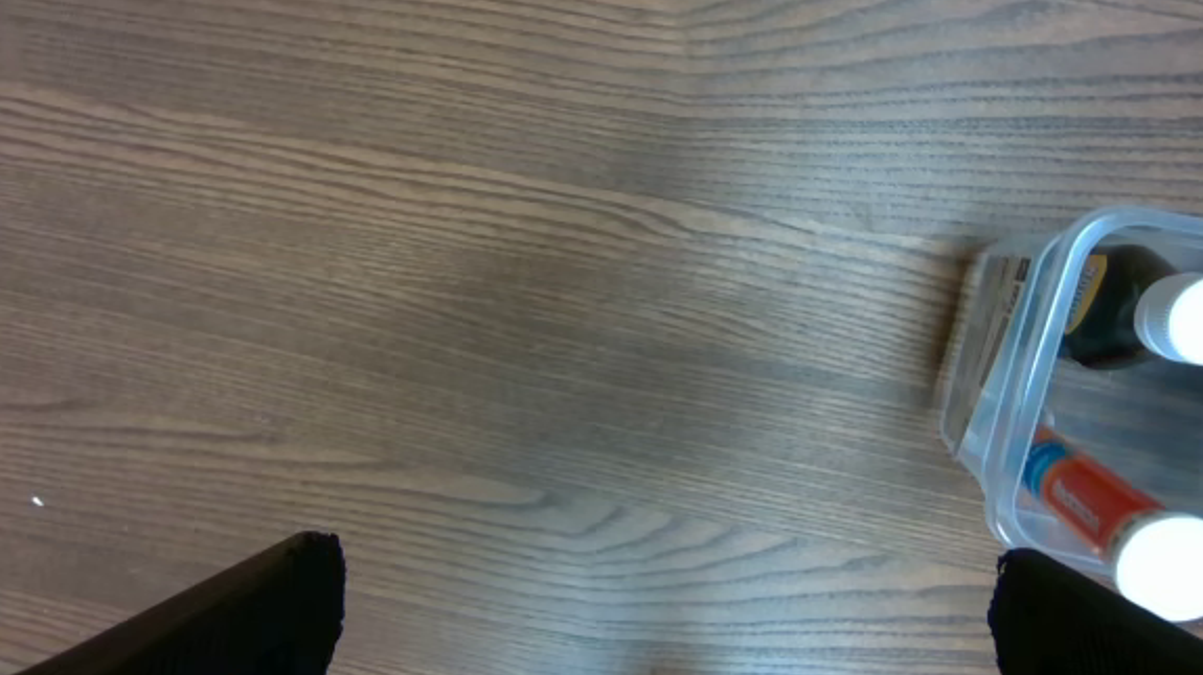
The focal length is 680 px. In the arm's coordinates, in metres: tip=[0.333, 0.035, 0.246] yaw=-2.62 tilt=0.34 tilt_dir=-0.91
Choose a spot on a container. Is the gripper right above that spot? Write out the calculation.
Container: pixel (1168, 421)
Where the gripper would land: (689, 338)
Gap right in the picture ≈ 0.242 m
Gap up in the picture ≈ -0.038 m
Picture right, in the arm's axes = (cos(yaw), sin(yaw)) = (cos(-2.62), sin(-2.62)) = (-0.867, -0.498)
Picture up, in the arm's axes = (-sin(yaw), cos(yaw)) = (0.498, -0.867)
Move = gap right × picture right + gap up × picture up = 0.242 × (-0.867, -0.498) + (-0.038) × (0.498, -0.867) = (-0.229, -0.088) m
New position = tip + move = (0.333, 0.035) + (-0.229, -0.088) = (0.104, -0.053) m
Length of the move = √((-0.229)² + (-0.088)²) = 0.245 m
Lined up (within 0.02 m)? 0.245 ≥ 0.02, so no
